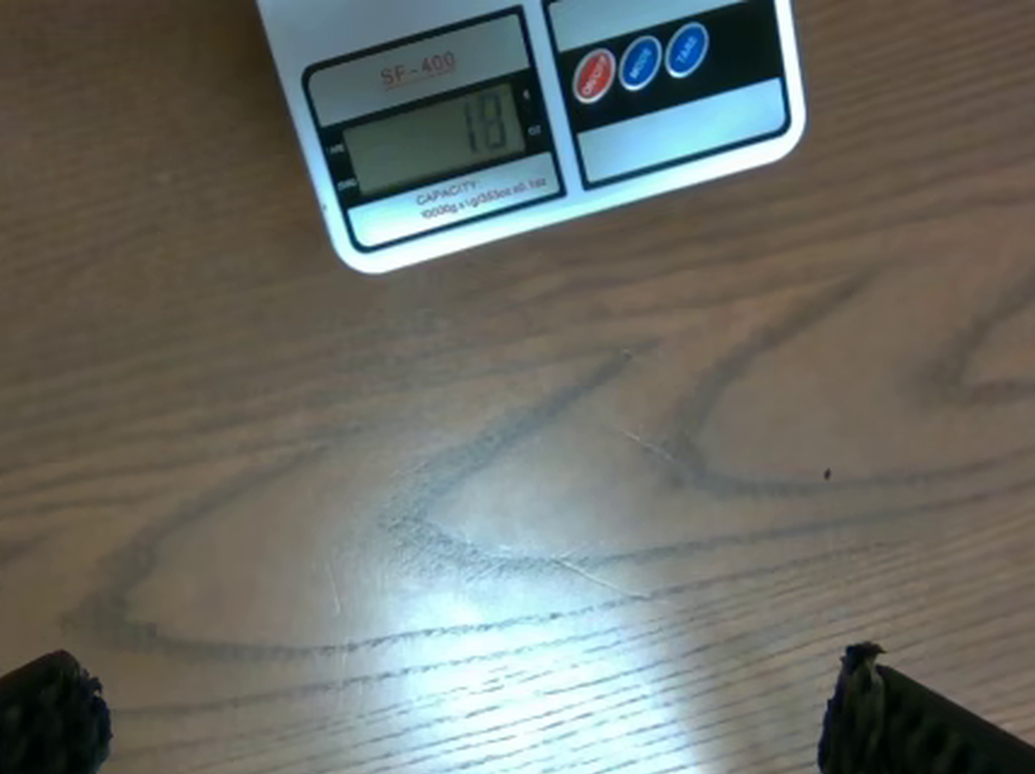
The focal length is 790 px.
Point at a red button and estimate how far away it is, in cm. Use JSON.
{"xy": [597, 68], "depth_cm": 23.2}
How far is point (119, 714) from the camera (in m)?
0.278
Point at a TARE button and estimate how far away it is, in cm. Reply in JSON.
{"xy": [645, 51], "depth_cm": 23.1}
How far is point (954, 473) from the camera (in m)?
0.276
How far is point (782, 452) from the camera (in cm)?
27.2
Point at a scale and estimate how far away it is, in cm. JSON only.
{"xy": [500, 116], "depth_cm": 23.3}
